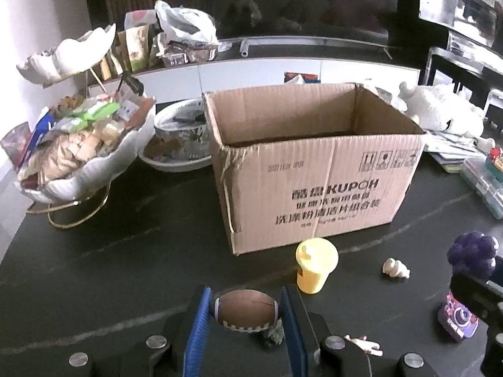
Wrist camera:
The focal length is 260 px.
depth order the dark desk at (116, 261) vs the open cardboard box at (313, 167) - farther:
the dark desk
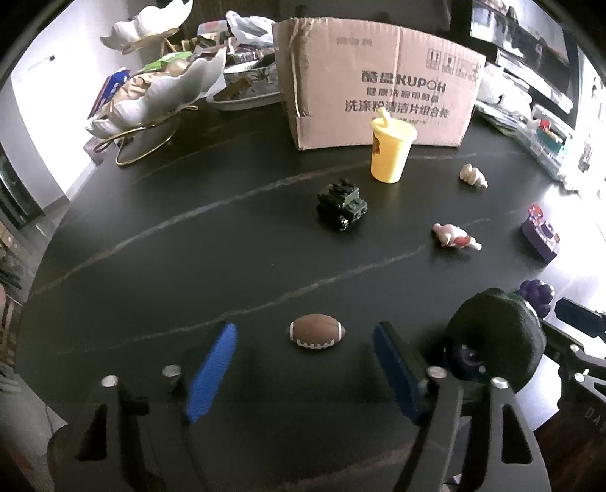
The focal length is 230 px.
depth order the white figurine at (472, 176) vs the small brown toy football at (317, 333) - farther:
the white figurine
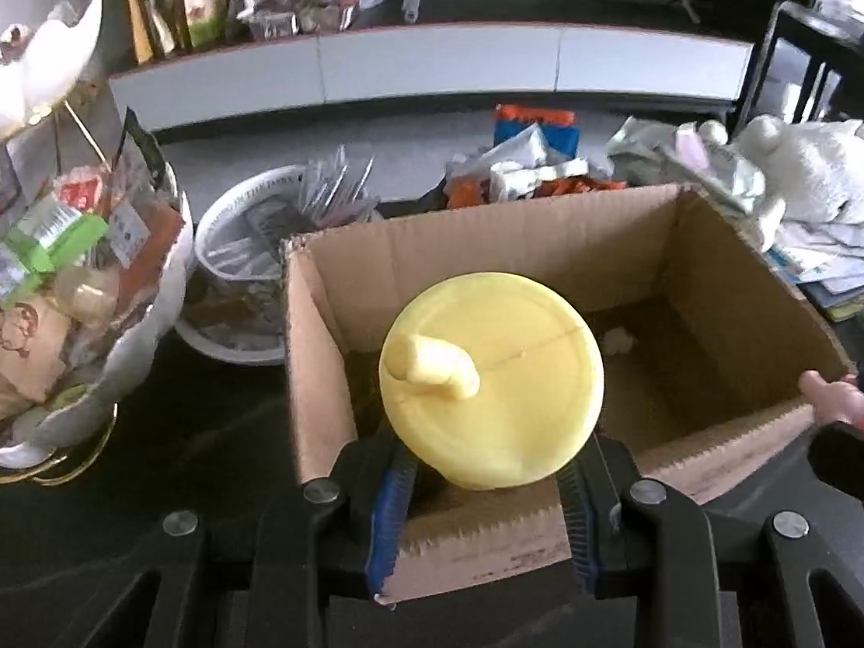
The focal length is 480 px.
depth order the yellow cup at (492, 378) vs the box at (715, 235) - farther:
the box
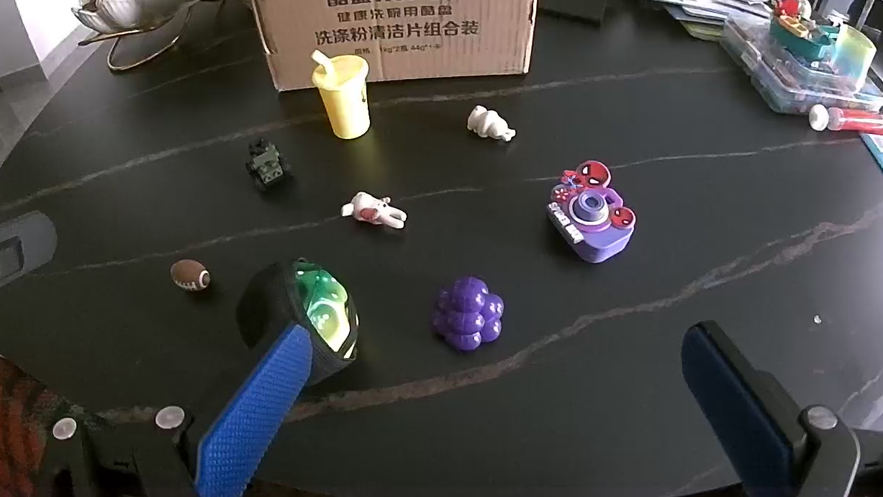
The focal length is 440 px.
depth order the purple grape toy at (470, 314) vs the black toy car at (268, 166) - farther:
the black toy car
